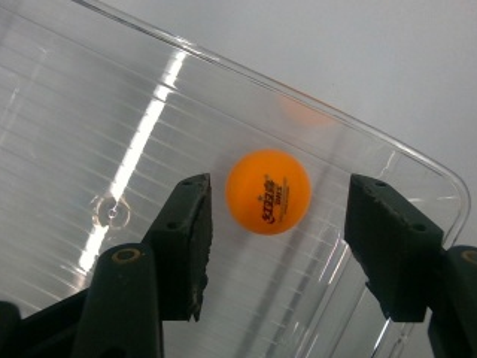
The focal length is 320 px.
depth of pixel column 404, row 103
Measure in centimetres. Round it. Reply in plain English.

Its depth is about 18 cm.

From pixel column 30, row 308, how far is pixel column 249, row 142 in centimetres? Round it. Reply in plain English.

Somewhere around 16 cm.

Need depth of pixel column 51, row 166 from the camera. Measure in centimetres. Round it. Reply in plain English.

It's about 19 cm away.

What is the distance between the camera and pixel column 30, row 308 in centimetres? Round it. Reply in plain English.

Pixel column 30, row 308 sits about 19 cm away.

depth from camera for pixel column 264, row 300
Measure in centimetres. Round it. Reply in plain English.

Roughly 18 cm from the viewpoint.

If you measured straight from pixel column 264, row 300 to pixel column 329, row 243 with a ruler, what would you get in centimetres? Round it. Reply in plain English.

Around 5 cm, point to point.

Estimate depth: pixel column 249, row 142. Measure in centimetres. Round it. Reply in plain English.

Looks like 18 cm.

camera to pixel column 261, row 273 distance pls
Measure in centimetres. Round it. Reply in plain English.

18 cm from the camera.

